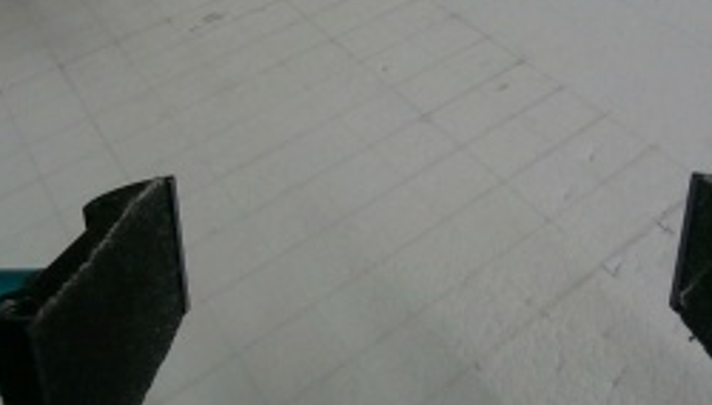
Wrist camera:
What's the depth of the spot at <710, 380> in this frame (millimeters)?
Roughly 147 millimeters from the viewpoint.
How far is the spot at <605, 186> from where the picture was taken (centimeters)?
About 18.7 centimeters from the camera.
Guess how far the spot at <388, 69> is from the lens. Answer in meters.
About 0.231 meters from the camera.
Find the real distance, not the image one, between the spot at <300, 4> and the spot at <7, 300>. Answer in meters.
Straight line: 0.221 meters.
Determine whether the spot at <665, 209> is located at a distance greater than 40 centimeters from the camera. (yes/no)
no
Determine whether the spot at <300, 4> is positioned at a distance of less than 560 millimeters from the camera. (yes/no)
yes
